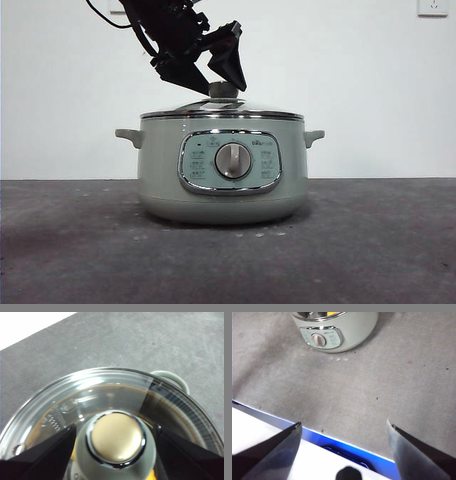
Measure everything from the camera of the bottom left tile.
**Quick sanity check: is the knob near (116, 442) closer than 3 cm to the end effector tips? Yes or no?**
Yes

